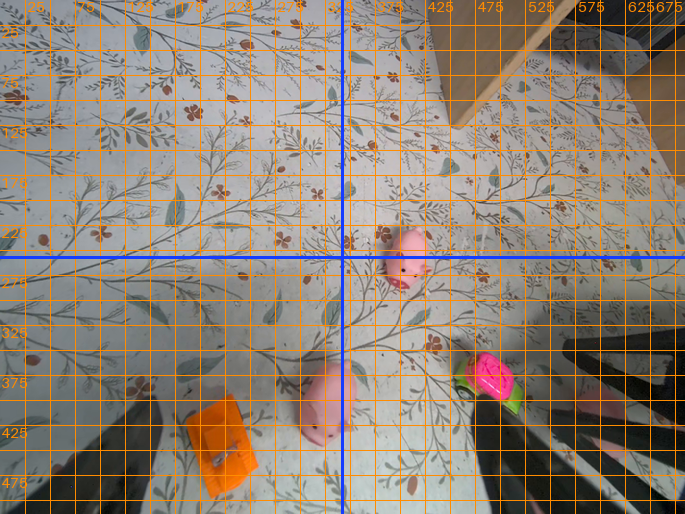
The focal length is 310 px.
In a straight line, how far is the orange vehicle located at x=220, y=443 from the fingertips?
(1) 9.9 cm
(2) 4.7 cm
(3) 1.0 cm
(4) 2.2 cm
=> (1) 9.9 cm
